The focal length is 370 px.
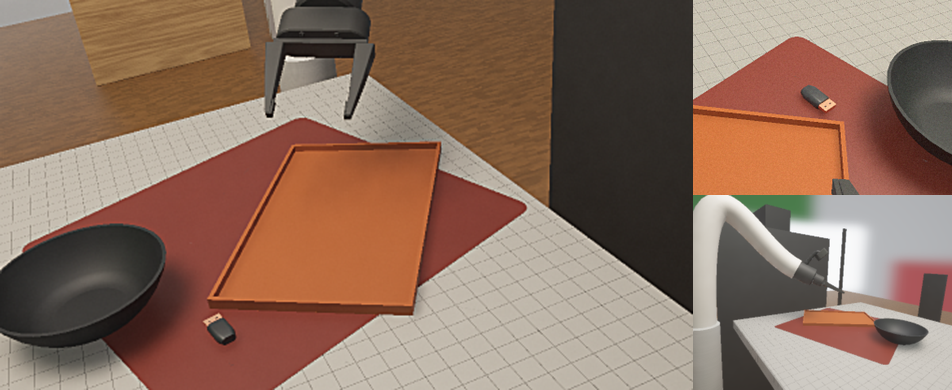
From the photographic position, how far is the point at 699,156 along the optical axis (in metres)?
0.271

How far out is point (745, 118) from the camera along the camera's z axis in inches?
11.99

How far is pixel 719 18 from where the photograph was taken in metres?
0.408

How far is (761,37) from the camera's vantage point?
0.397 metres

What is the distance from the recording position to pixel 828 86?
0.359m
